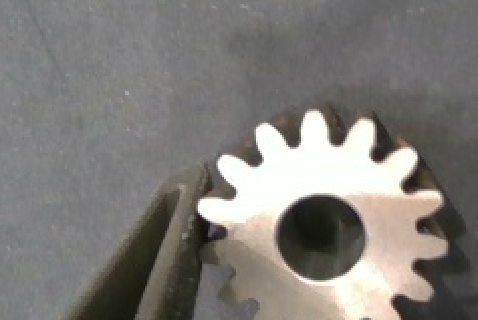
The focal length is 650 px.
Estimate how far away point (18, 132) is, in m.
0.135
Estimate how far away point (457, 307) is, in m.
0.137
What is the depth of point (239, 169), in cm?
11.1
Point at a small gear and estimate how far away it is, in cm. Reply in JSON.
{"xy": [304, 271], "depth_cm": 11.6}
